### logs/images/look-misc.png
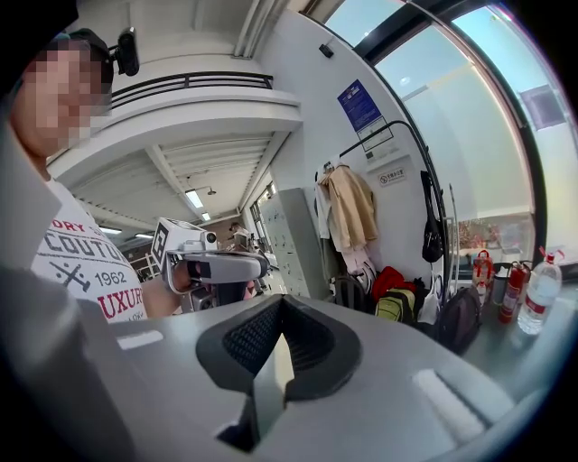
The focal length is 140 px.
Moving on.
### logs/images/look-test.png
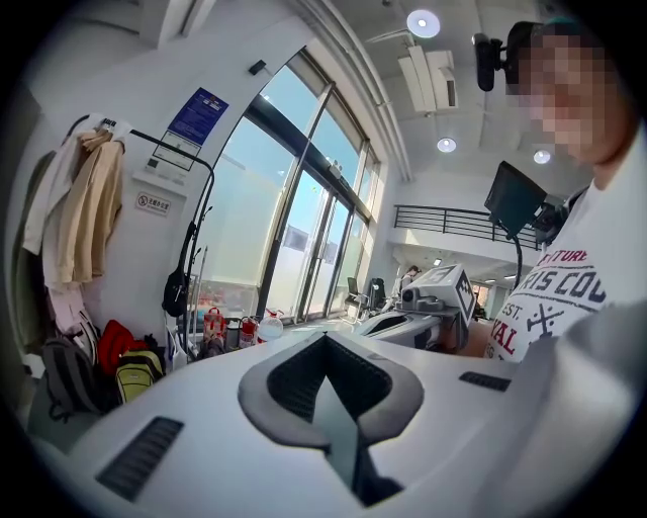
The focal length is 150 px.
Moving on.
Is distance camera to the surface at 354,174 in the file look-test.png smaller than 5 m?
Yes
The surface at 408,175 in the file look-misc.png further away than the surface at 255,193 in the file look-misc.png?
No
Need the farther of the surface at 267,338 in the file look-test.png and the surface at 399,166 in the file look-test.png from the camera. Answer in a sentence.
For the surface at 267,338 in the file look-test.png versus the surface at 399,166 in the file look-test.png, the deeper object is the surface at 399,166 in the file look-test.png.
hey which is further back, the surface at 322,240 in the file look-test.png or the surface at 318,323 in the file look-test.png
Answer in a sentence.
As for the surface at 322,240 in the file look-test.png and the surface at 318,323 in the file look-test.png, the farther away is the surface at 318,323 in the file look-test.png.
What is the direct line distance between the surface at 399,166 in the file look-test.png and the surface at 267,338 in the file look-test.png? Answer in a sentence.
The surface at 399,166 in the file look-test.png and the surface at 267,338 in the file look-test.png are 4.34 m apart.
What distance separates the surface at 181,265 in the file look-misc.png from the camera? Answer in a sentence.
The estimated depth of the surface at 181,265 in the file look-misc.png from the camera is 0.15 m.
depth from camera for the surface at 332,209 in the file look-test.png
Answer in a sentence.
The camera sees the surface at 332,209 in the file look-test.png at a depth of 2.08 m.
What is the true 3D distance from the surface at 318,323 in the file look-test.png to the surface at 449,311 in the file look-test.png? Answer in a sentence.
A straight line from the surface at 318,323 in the file look-test.png to the surface at 449,311 in the file look-test.png would be 2.68 m long.
